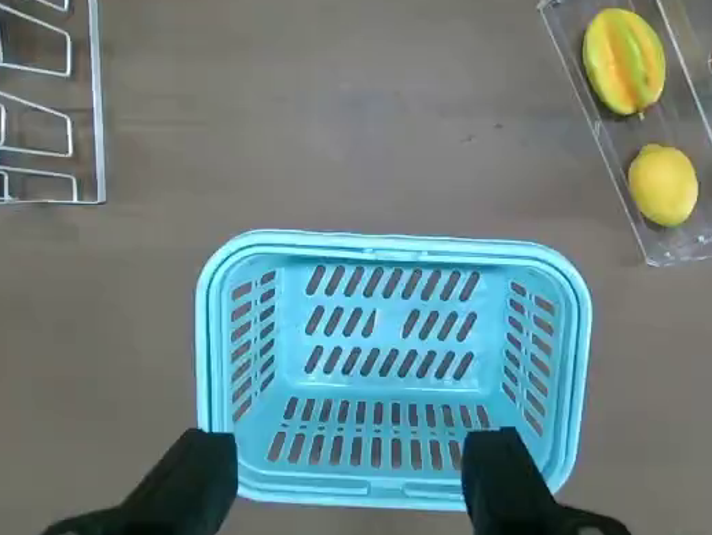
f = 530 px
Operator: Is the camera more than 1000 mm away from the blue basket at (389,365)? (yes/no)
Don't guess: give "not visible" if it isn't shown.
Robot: no
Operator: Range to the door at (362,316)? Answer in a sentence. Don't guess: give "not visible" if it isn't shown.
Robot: not visible
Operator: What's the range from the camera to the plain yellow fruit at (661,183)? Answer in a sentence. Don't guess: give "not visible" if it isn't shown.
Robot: It's about 516 mm away.
